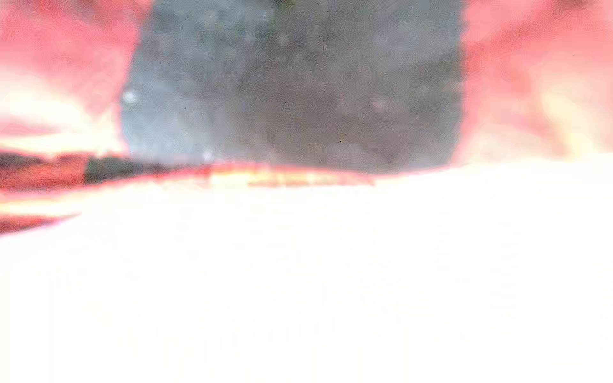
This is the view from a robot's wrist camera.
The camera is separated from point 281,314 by 91 mm.
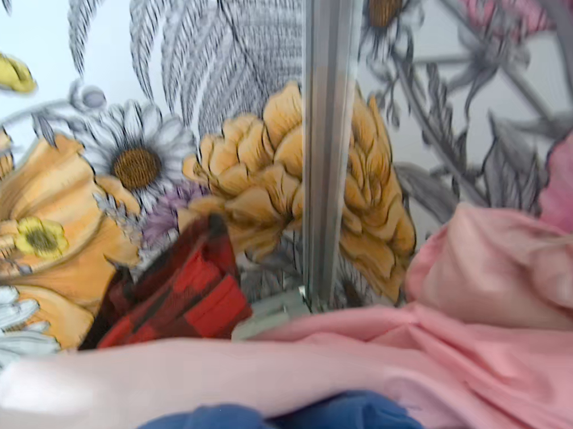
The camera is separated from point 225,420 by 82 mm.
